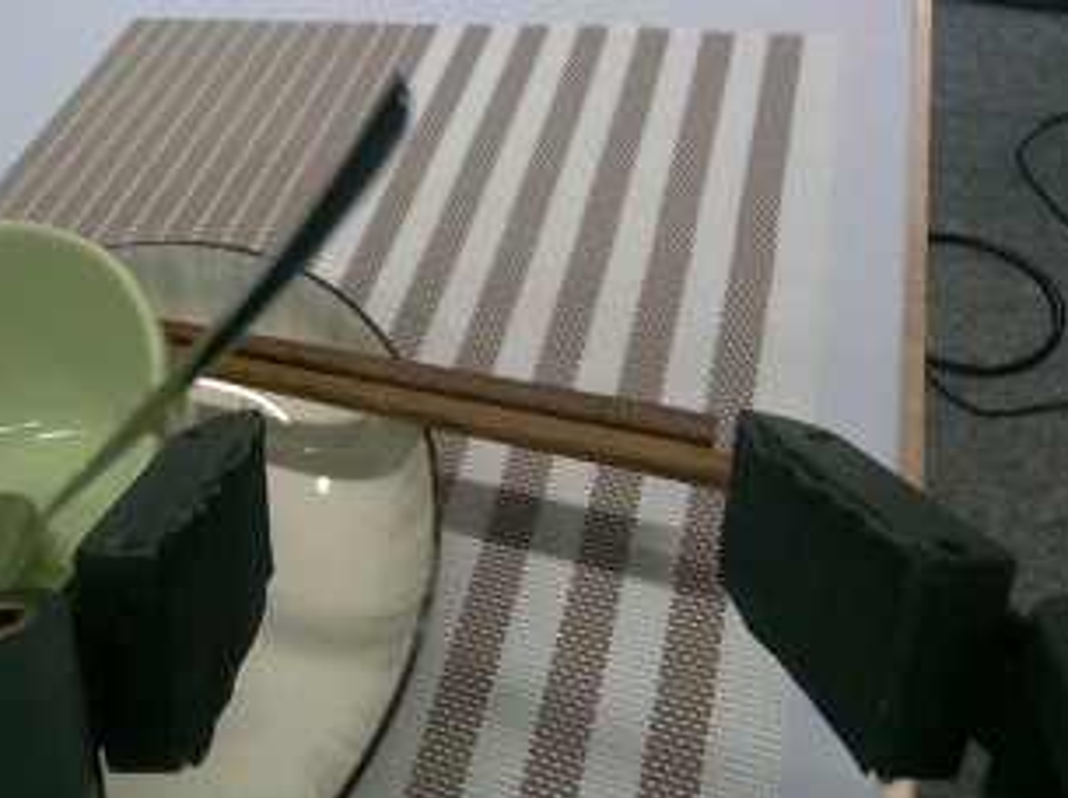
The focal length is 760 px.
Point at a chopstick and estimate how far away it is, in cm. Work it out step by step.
Location: (628, 432)
Opposite edges: (469, 432), (482, 374)
Size in the image = √((482 − 469)² + (432 − 374)²) = 59 px
Real size ≈ 1.3 cm
Depth = focal length × real size / size in the image = 760 × 1.3 / 59 = 16.7 cm
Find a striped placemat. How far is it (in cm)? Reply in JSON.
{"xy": [583, 246], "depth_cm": 23.1}
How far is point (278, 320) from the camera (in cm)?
21.0
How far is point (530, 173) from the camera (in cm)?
25.1
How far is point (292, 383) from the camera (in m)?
0.175
